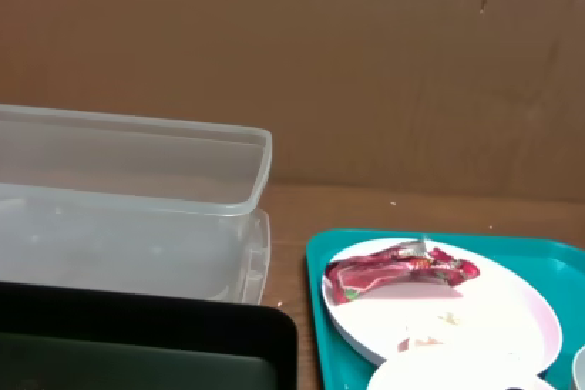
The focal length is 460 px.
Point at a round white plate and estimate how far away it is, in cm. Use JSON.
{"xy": [491, 313], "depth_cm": 38.8}
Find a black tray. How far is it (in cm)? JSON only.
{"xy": [165, 372], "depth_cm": 31.5}
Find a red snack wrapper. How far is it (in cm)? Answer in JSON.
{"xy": [406, 262], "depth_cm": 39.1}
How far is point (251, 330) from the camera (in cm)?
32.3
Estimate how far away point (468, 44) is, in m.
0.524
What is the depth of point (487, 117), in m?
0.568
